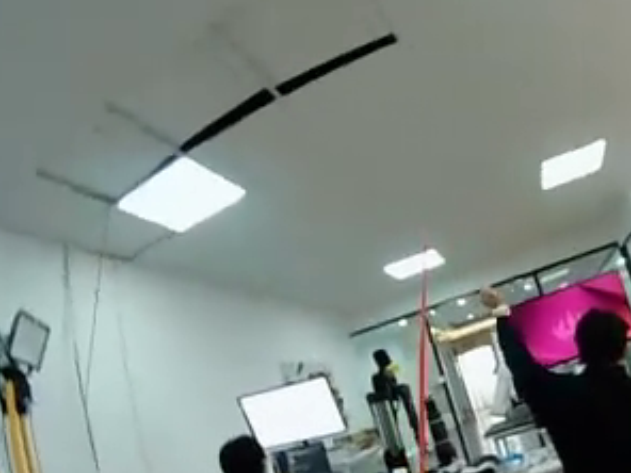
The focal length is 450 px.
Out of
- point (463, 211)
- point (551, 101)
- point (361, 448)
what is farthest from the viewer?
point (361, 448)

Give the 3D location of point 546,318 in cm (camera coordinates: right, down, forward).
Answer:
(110.1, 38.1, 192.1)

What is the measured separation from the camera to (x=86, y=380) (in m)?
2.452

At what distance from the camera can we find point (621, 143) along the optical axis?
9.824 ft

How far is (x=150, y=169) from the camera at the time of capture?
2339mm

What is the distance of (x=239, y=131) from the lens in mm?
2266

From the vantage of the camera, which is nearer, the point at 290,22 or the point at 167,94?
the point at 290,22

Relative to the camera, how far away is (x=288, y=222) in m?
3.362

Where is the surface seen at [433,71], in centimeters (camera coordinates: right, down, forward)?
(55.0, -84.5, 210.3)

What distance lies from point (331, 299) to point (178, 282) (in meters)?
2.191

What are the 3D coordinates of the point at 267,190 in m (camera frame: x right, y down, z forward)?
(-0.312, -0.294, 2.869)

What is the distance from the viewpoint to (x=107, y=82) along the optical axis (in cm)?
168.7

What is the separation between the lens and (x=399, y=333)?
20.441ft

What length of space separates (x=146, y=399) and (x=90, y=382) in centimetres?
48.3

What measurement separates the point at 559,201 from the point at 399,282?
2.144m

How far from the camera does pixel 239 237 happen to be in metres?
3.387

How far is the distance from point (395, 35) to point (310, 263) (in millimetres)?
2668

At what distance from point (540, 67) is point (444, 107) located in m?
0.593

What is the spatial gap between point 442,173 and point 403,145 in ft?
1.814

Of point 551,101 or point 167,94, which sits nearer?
point 167,94

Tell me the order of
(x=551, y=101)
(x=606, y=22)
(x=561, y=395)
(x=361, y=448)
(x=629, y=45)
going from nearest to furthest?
(x=561, y=395) < (x=606, y=22) < (x=629, y=45) < (x=551, y=101) < (x=361, y=448)

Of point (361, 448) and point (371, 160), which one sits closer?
point (371, 160)

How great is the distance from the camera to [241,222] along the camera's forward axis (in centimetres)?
319.1
